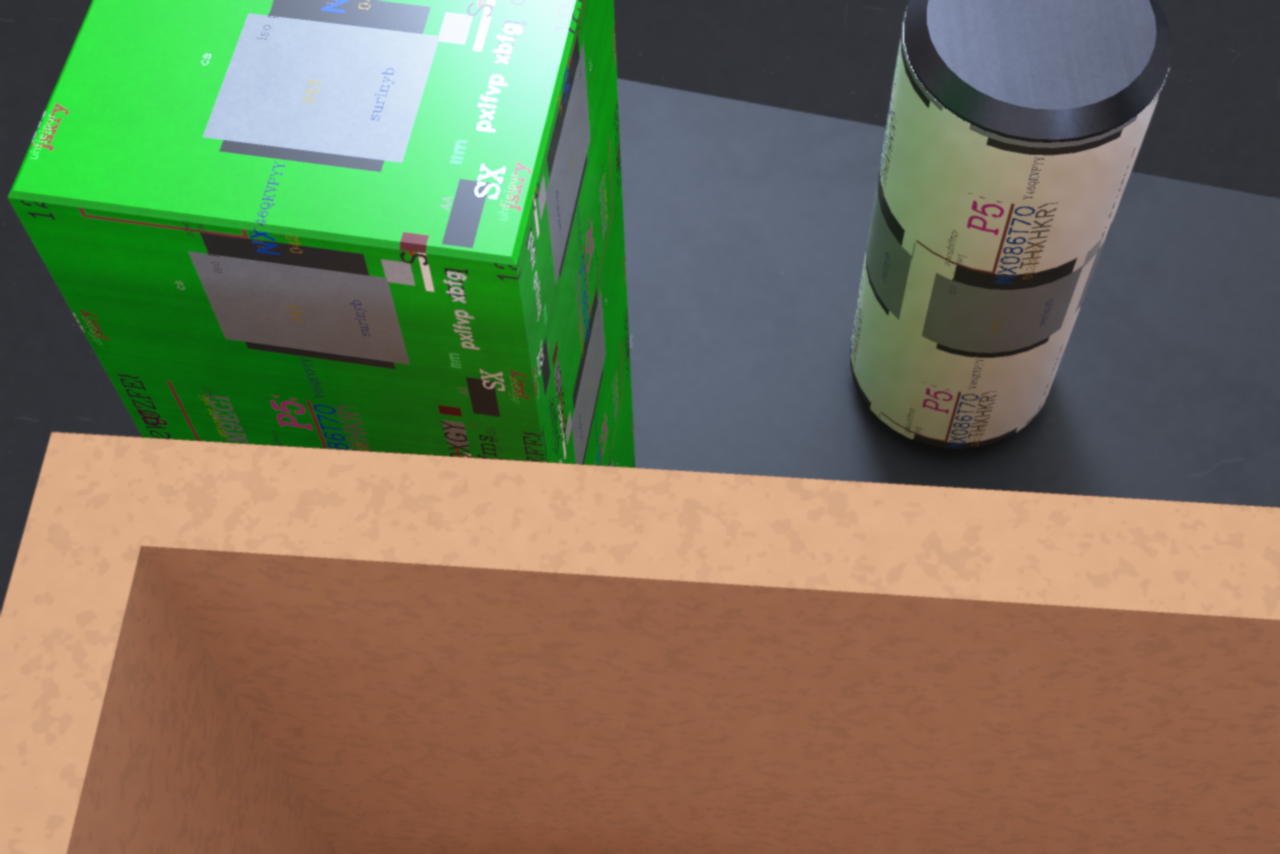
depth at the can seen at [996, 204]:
352 mm
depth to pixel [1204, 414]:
451 mm
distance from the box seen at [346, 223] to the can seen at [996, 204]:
166 mm
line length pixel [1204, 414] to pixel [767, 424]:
114 mm
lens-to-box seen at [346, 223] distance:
230 mm
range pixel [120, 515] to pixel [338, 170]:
62 mm
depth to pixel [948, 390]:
418 mm
